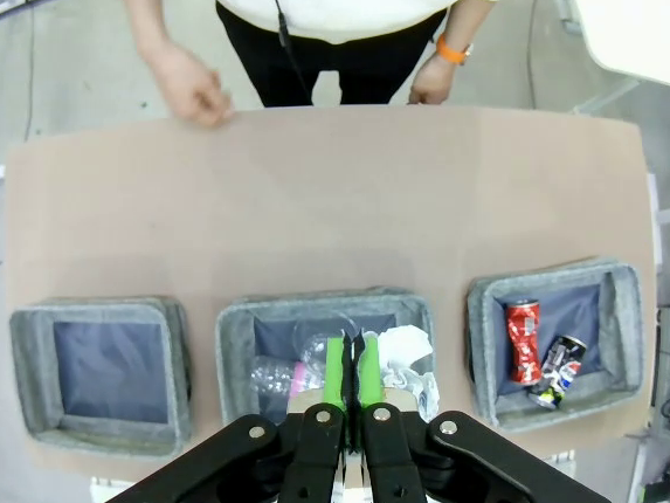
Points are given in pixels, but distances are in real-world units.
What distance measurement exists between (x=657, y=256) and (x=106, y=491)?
2183 mm

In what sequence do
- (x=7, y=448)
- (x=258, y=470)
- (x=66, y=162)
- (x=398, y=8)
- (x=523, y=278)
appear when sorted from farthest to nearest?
1. (x=7, y=448)
2. (x=66, y=162)
3. (x=523, y=278)
4. (x=398, y=8)
5. (x=258, y=470)

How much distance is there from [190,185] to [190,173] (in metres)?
0.02

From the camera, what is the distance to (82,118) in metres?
1.48

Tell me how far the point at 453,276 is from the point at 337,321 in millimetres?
187

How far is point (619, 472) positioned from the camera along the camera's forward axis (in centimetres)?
150.1

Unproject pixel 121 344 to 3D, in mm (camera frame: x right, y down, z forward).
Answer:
(-333, 144, 592)

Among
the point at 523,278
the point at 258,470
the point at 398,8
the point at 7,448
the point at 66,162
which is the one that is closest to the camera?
the point at 258,470

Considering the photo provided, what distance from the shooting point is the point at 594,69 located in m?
1.59

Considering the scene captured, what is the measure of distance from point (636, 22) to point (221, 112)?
2.987 ft

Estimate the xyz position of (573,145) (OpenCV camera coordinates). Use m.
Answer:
(0.418, -0.186, 0.647)

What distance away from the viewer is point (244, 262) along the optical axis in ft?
2.01

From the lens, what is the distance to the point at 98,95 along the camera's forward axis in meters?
1.49

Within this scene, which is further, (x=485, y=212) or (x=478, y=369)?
(x=485, y=212)

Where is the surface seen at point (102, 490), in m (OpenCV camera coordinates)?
(-0.495, 0.510, 0.706)

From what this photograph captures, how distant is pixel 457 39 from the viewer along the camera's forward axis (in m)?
0.59

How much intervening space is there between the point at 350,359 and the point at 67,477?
1969 millimetres

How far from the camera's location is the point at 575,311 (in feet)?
2.04

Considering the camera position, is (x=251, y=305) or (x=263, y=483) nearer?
(x=263, y=483)

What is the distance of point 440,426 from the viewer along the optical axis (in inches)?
4.03

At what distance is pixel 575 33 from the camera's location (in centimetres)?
160.1

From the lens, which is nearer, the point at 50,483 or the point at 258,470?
the point at 258,470

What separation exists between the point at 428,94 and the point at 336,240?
0.30 m
